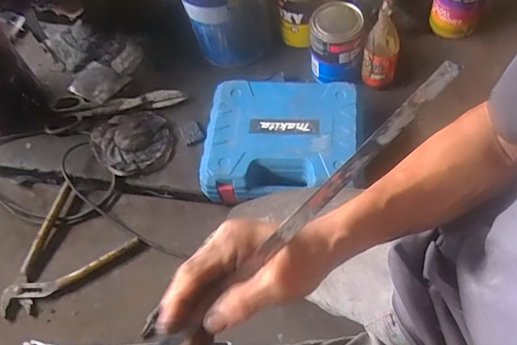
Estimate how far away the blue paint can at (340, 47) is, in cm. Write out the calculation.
Opposite edges: (336, 0), (336, 82)
Actual size ~ 16.3 cm
Size in pixels = 82 - 0 = 82 px
Focal length ~ 420 px
Depth = focal length * actual size / size in pixels = 420 * 16.3 / 82 = 83.5 cm
